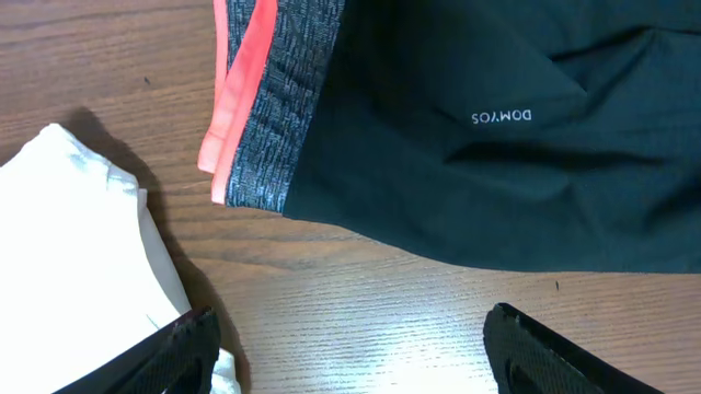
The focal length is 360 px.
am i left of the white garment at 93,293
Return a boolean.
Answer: False
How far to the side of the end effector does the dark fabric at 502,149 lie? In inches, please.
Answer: Right: 3.9 inches
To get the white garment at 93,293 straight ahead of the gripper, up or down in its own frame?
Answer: Down
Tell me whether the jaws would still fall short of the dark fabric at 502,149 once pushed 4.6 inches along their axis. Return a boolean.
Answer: True
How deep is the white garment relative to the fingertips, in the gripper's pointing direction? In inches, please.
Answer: 3.7 inches
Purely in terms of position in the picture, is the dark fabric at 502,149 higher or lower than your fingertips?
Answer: Higher
